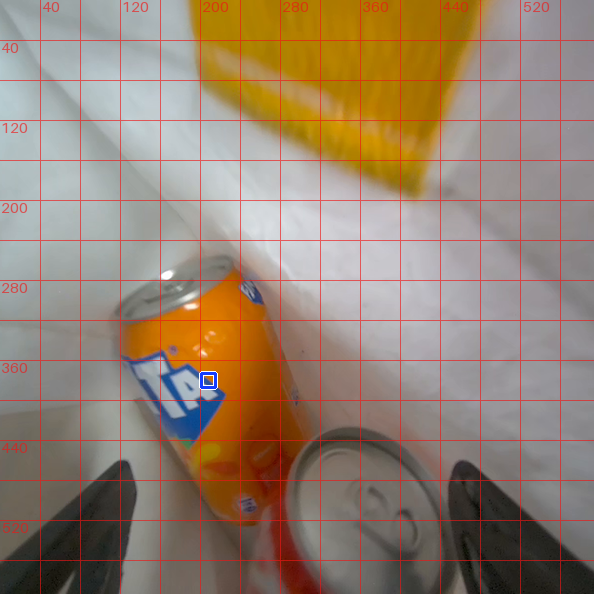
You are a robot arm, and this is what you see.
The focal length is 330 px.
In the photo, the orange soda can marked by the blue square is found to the left of the gripper.
